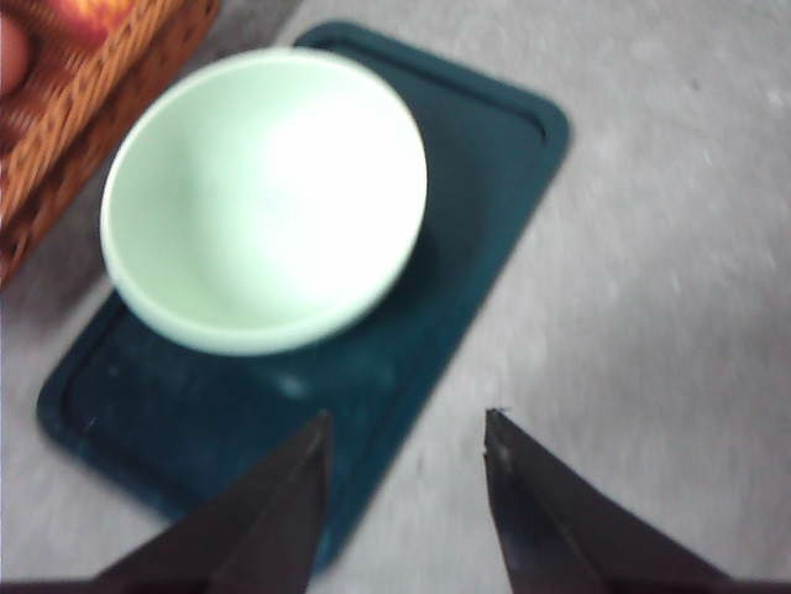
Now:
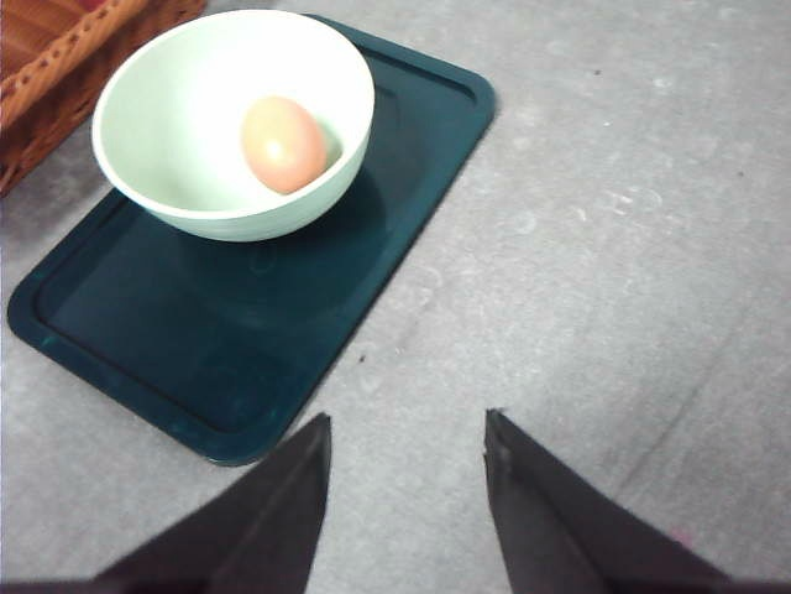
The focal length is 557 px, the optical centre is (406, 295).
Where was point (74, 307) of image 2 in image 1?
[105, 410]
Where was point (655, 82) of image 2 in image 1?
[770, 96]
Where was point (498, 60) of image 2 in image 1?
[571, 71]
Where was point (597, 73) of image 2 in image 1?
[696, 86]
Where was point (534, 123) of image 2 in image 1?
[617, 161]
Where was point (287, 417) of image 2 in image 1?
[340, 552]
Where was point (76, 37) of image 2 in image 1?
[71, 101]
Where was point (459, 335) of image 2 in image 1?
hidden
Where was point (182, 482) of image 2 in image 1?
out of view
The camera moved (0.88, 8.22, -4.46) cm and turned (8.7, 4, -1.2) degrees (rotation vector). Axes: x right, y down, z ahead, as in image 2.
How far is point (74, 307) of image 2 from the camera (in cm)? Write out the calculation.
Match in image 1: (105, 410)
Lens distortion: small
Corrected for the turn = (105, 410) rotated by (-8.7, -4, 1.2) degrees = (34, 501)
Disparity in y = 501 − 307 = 194 px
Pixels from centre = 501 − 295 = 206 px
Depth = (focal length × move down − pixels from centre × move ahead) ÷ disparity = (557 × 8.22 − 206 × (-4.46)) ÷ 194 = (4578.54 − (-918.76)) ÷ 194 = 5497.3 ÷ 194 = 28.3 cm
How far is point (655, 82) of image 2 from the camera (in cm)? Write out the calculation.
Match in image 1: (770, 96)
Lens distortion: small
Corrected for the turn = (770, 96) rotated by (-8.7, -4, 1.2) degrees = (707, 200)
Disparity in y = 200 − 82 = 118 px
Pixels from centre = 200 − 295 = -95 px
Depth = (focal length × move down − pixels from centre × move ahead) ÷ disparity = (557 × 8.22 − (-95) × (-4.46)) ÷ 118 = (4578.54 − 423.7) ÷ 118 = 4154.84 ÷ 118 = 35.2 cm
